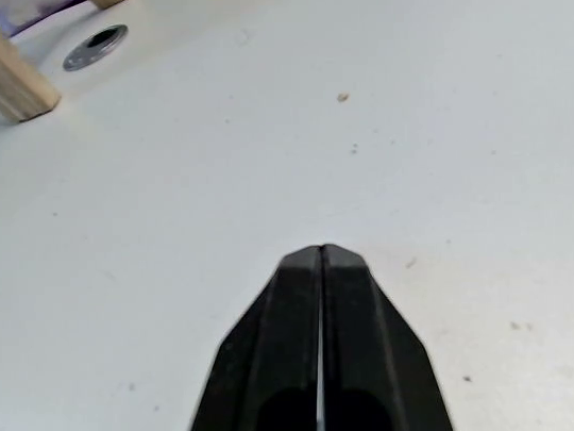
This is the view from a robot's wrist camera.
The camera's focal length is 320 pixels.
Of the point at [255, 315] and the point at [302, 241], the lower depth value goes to the point at [255, 315].
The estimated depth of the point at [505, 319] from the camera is 7.9 centimetres.
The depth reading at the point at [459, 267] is 8.9 centimetres.
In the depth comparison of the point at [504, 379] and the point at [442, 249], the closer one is the point at [504, 379].
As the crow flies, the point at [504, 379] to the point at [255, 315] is 6.2 centimetres.
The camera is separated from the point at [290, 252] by 10.7 centimetres.
